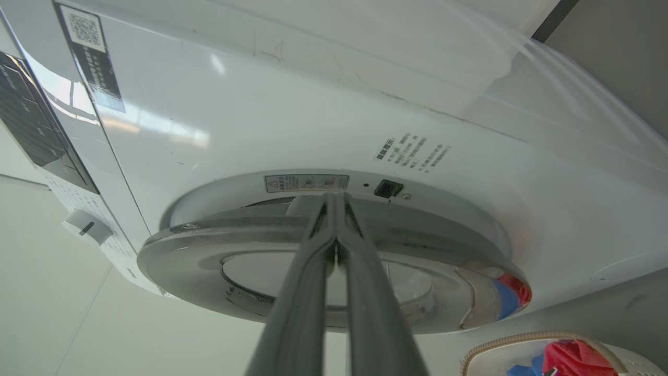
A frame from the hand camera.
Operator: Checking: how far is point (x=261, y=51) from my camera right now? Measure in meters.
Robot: Roughly 0.139 m
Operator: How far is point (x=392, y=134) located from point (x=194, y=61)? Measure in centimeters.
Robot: Roughly 12.5 cm
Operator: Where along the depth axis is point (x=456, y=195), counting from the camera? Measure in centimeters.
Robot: Roughly 21.8 cm
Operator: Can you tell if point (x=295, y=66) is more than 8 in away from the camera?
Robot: No
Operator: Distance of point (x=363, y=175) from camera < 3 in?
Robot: No
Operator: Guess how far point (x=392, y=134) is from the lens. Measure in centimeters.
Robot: Roughly 17.2 cm
